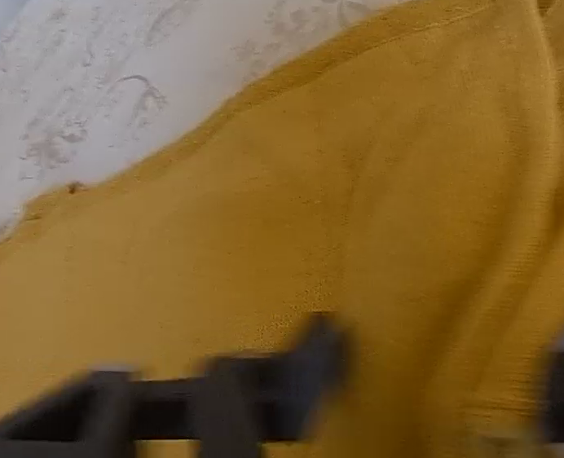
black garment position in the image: Black garment not found
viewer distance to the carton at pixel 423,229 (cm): Not found
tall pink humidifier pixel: Not in this picture
